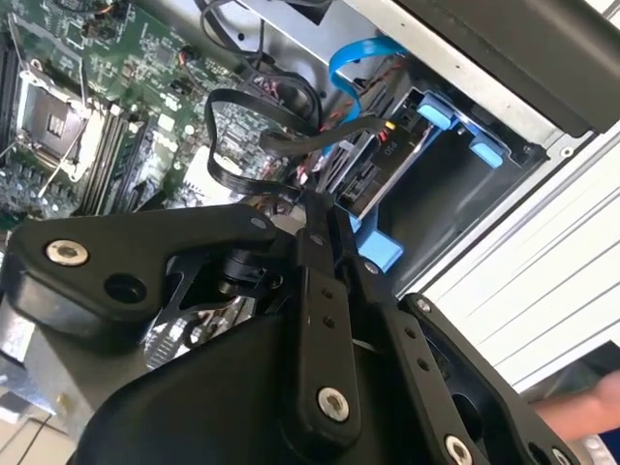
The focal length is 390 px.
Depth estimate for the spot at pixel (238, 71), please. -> 32.1 cm
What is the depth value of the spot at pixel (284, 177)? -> 32.2 cm
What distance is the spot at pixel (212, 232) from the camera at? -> 9.8 cm
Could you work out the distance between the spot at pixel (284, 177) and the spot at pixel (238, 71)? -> 9.7 cm
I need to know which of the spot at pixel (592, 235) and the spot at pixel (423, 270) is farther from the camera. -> the spot at pixel (592, 235)
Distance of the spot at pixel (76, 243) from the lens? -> 7.3 cm
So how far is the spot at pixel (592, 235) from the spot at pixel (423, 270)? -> 23.7 cm
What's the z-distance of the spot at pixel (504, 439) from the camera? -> 8.2 cm
